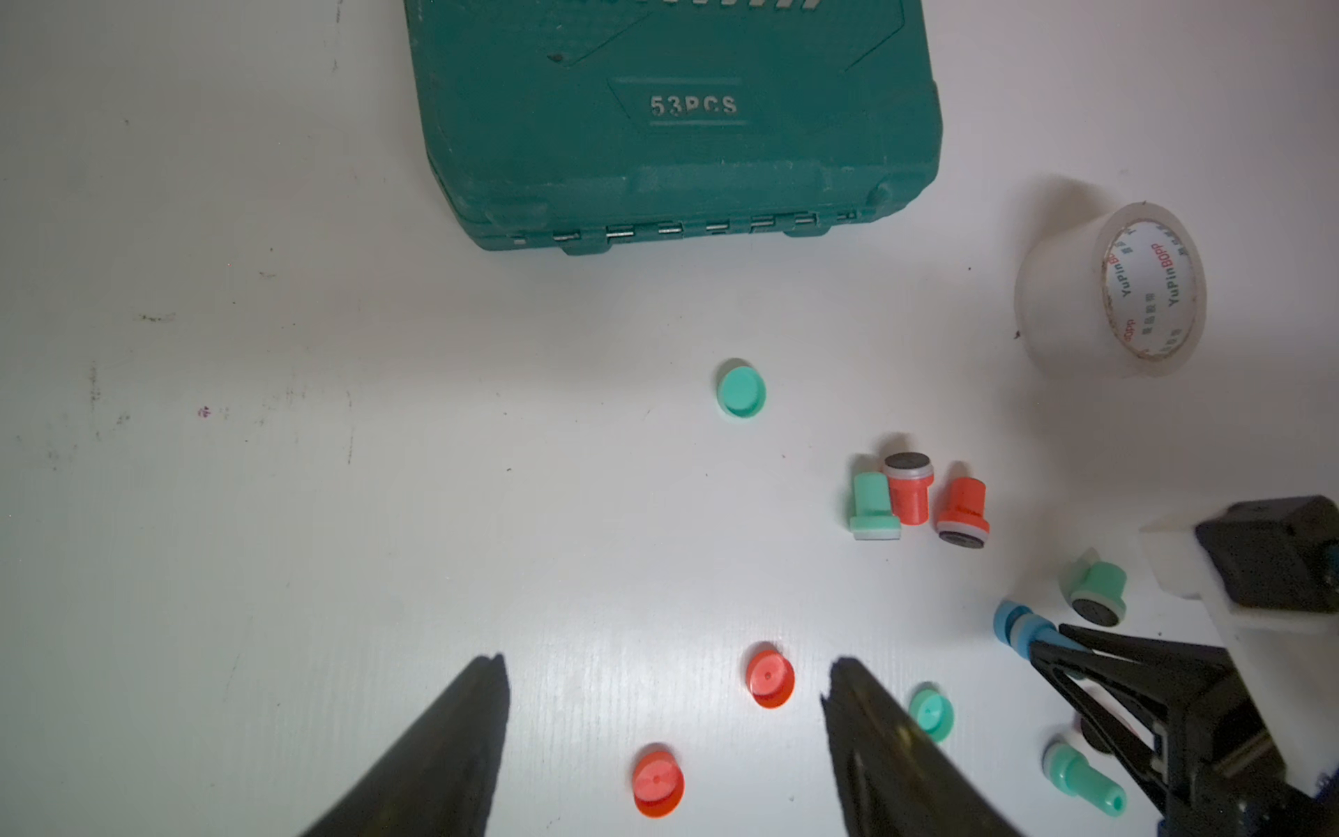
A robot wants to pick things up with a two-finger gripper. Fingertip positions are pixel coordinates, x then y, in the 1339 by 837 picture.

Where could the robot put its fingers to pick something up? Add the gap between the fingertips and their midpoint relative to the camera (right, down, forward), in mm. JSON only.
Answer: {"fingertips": [[925, 549], [984, 476]], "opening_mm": 60, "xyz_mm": [176, 54, 287]}

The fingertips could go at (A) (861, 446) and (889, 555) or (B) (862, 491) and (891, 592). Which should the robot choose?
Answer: A

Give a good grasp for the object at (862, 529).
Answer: [[868, 446], [892, 548]]

